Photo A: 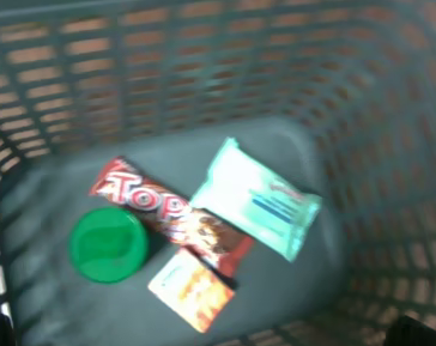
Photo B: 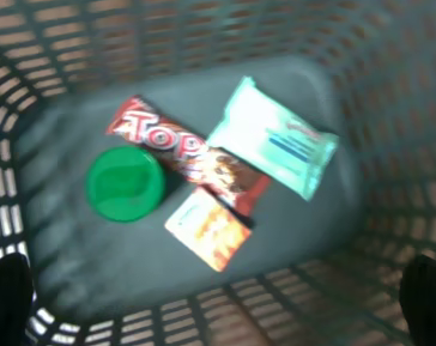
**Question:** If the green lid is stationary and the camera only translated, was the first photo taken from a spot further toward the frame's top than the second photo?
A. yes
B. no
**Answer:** A

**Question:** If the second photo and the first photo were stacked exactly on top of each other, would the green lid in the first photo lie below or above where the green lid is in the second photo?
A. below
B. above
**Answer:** A

